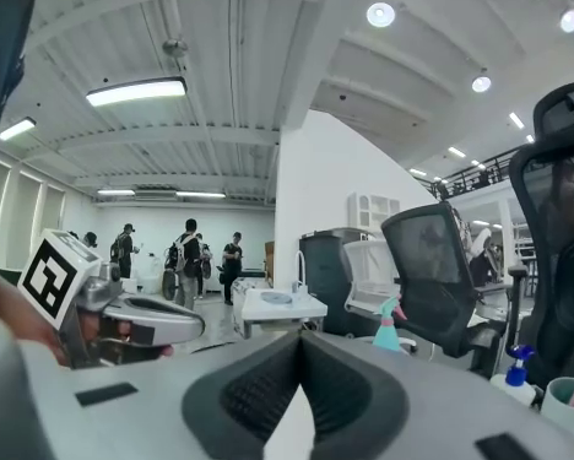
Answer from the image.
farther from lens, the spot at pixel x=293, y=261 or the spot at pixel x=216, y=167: spot at pixel x=216, y=167
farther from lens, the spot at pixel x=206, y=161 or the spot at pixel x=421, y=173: spot at pixel x=421, y=173
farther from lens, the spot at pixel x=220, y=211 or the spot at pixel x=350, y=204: spot at pixel x=220, y=211
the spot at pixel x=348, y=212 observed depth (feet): 9.8
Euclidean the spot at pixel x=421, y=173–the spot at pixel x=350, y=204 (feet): 15.7
